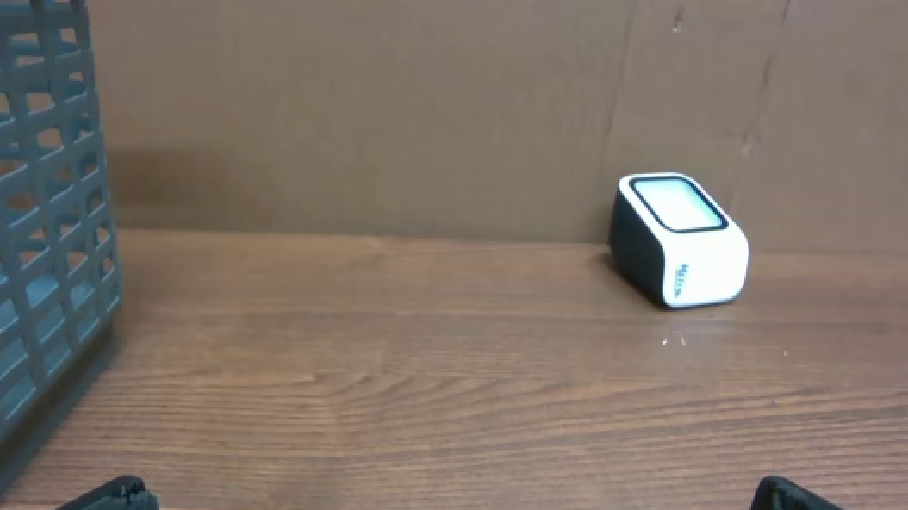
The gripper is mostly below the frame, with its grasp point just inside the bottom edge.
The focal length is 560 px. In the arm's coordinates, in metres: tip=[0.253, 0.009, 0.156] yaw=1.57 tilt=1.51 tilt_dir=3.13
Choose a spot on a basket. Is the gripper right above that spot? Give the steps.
Basket: at (6, 288)
Going straight down, the gripper lands: below the picture
Gap right in the picture ≈ -0.220 m
Gap up in the picture ≈ 0.185 m
Picture right, in the arm's axes = (cos(yaw), sin(yaw)) = (cos(1.57), sin(1.57)) = (0.001, 1.000)
Picture up, in the arm's axes = (-sin(yaw), cos(yaw)) = (-1.000, 0.001)
Move = gap right · picture right + gap up · picture up = -0.220 · (0.001, 1.000) + 0.185 · (-1.000, 0.001) = (-0.185, -0.220) m
New position = tip + move = (0.253, 0.009) + (-0.185, -0.220) = (0.068, -0.211) m
Length of the move = √((-0.185)² + (-0.220)²) = 0.287 m
Lined up (within 0.02 m)? 0.287 ≥ 0.02, so no
